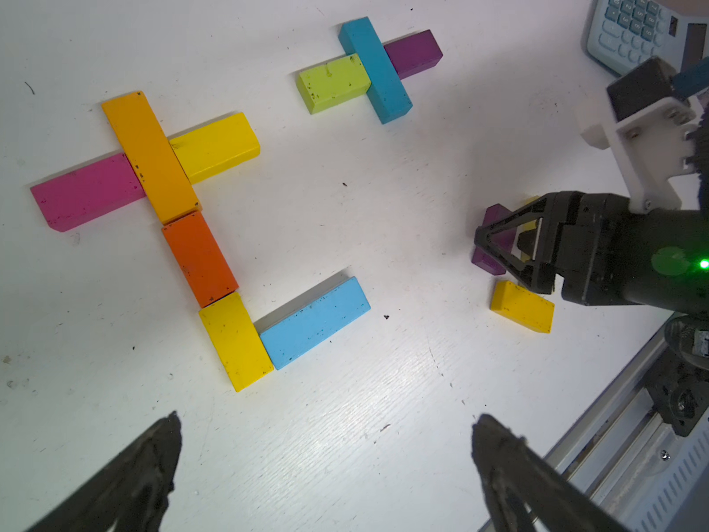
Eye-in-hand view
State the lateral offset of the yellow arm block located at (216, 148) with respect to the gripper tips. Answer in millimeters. 84 millimeters to the left, more or less.
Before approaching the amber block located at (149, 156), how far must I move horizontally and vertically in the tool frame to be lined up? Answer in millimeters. The alignment correction needed for the amber block located at (149, 156) in the end effector's frame is 126 millimeters to the left and 55 millimeters up.
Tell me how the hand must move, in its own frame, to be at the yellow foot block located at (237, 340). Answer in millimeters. Move 63 millimeters to the left, 54 millimeters down and 104 millimeters forward.
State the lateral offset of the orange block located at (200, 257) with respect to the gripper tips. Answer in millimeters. 90 millimeters to the left, more or less.
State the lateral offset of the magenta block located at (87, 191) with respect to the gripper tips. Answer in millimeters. 161 millimeters to the left, more or less.
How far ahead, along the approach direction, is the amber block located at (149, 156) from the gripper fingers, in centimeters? Around 16.1 centimeters forward.
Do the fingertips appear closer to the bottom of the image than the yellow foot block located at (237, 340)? Yes.
